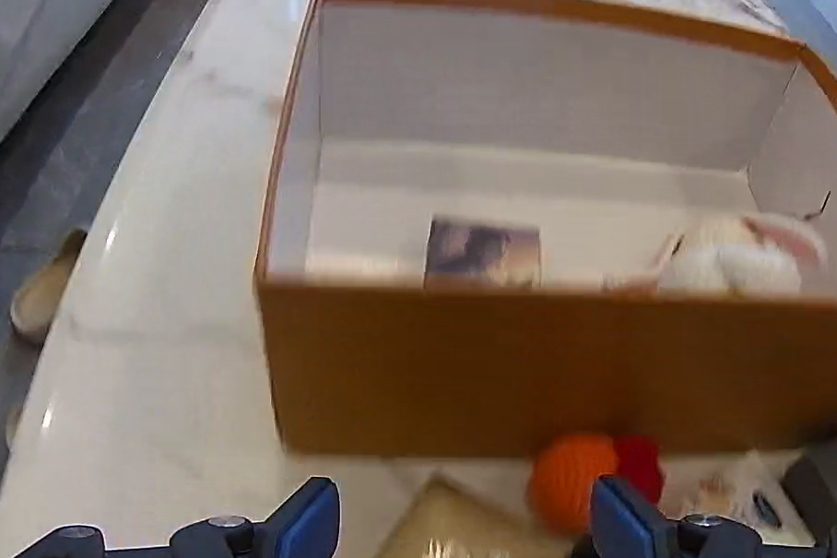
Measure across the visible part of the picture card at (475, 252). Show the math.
Actual size ≈ 5.6 cm
Endpoints: (427, 252), (540, 252)
Size in the image = 540 - 427 = 113 px
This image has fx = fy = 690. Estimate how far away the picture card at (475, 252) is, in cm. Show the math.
Distance = focal length · actual size / size in the image = 690 · 5.6 / 113 = 34.2 cm
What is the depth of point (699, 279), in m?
0.295
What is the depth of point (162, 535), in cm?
25.7
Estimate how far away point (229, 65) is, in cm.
45.5
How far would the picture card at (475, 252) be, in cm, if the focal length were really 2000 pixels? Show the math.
Distance = focal length · actual size / size in the image = 2000 · 5.6 / 113 = 99.1 cm
